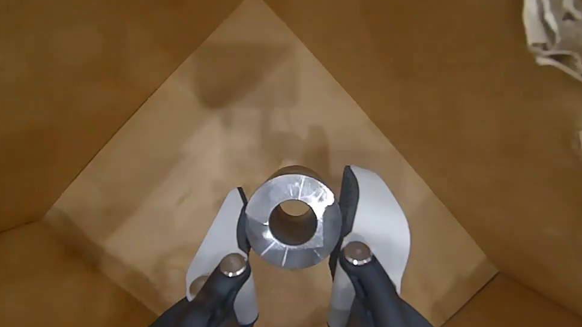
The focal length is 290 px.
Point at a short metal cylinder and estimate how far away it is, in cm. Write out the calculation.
Pixel: (320, 238)
Edges: (260, 187), (328, 256)
Apparent size = √((328 - 260)² + (256 - 187)²) = 97 px
Physical size ≈ 3.7 cm
Depth = focal length × physical size / apparent size = 290 × 3.7 / 97 = 11.1 cm
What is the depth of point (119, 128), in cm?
19.7
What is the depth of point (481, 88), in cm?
10.0
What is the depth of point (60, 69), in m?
0.112
